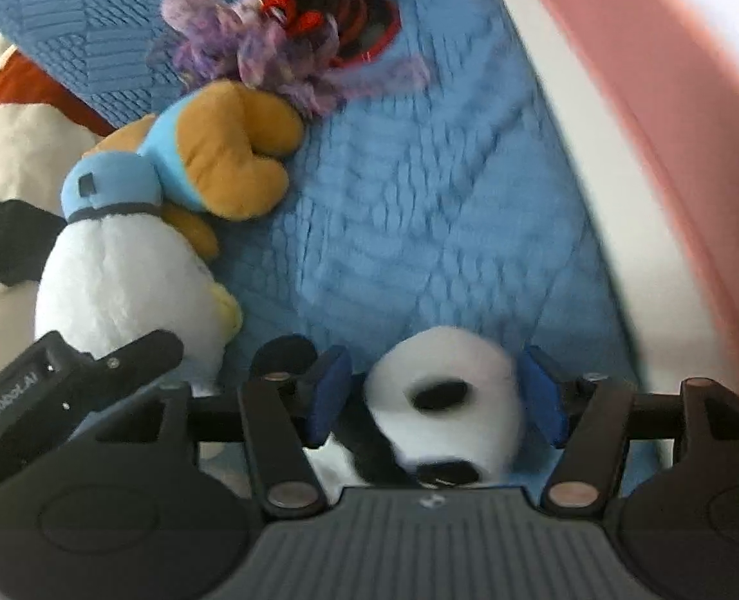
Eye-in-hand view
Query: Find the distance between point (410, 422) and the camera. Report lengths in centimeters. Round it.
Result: Approximately 12 cm.
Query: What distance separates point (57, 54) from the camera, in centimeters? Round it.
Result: Approximately 30 cm.
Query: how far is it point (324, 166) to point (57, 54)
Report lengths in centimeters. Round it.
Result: Approximately 27 cm.
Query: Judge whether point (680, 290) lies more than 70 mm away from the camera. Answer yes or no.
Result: Yes.
